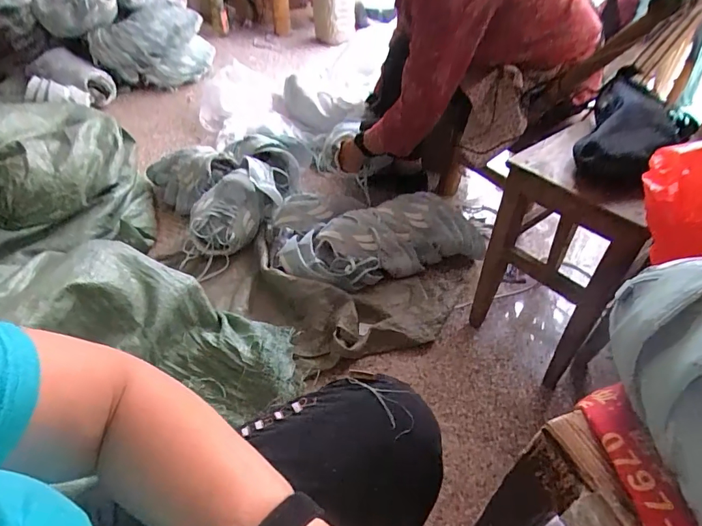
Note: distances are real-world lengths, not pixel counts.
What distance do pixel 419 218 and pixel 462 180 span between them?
0.35 metres

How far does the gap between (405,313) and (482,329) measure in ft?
0.59

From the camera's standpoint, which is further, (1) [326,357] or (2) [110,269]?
(1) [326,357]

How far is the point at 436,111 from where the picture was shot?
0.92m

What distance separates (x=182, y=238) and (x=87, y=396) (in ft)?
3.21

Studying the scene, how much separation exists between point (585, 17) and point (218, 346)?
95.3 centimetres

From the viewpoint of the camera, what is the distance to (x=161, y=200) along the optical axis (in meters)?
1.27

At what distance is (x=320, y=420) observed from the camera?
0.41 meters

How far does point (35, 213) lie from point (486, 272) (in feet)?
3.37

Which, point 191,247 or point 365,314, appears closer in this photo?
point 365,314

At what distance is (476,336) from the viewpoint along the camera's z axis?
3.232ft

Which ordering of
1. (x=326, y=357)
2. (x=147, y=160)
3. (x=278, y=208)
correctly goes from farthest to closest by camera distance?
(x=147, y=160) → (x=278, y=208) → (x=326, y=357)

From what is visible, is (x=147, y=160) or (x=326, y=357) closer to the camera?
(x=326, y=357)

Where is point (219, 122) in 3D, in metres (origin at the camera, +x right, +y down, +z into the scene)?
(-0.506, -0.543, 1.693)

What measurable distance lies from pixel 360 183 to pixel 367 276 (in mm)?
432

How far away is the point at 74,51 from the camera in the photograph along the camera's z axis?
5.745ft

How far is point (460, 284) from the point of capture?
1088 millimetres

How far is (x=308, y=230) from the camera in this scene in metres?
1.09

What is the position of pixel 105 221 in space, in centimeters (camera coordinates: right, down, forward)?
(-65.8, -11.1, 117.5)

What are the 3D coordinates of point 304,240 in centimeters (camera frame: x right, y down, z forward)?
(-11.0, -5.3, 104.0)

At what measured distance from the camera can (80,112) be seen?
4.069 feet

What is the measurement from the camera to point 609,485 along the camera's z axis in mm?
318

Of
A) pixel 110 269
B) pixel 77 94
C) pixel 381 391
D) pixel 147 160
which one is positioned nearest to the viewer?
pixel 381 391
